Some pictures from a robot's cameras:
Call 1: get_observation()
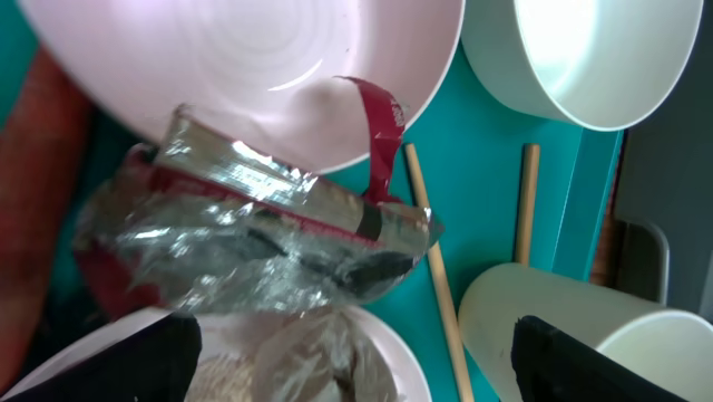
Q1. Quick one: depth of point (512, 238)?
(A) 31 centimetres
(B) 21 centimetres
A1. B

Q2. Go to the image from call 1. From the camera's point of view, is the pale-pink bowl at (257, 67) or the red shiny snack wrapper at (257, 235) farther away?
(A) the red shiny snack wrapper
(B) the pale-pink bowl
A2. B

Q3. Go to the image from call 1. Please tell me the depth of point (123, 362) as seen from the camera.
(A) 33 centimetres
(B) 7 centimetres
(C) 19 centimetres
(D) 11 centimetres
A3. B

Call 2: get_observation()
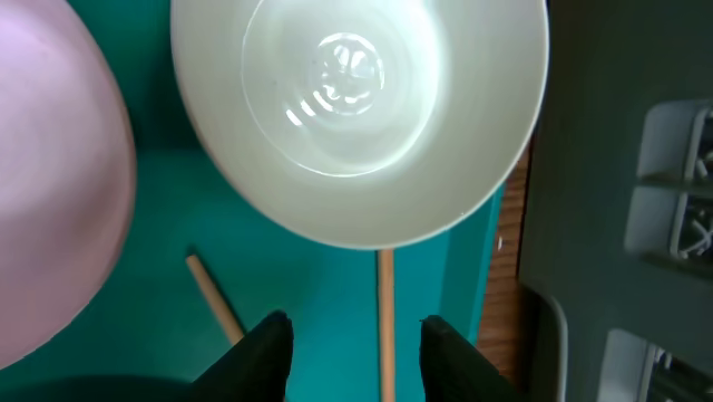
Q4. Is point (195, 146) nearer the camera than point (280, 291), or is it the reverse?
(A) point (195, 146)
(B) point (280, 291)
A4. A

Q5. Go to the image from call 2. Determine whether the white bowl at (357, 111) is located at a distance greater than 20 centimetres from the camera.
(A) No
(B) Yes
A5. A

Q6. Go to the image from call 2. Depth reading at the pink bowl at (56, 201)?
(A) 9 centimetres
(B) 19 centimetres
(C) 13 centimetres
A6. C

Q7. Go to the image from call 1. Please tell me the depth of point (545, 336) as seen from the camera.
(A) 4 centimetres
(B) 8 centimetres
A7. B

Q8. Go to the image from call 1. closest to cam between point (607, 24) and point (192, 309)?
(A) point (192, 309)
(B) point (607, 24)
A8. A

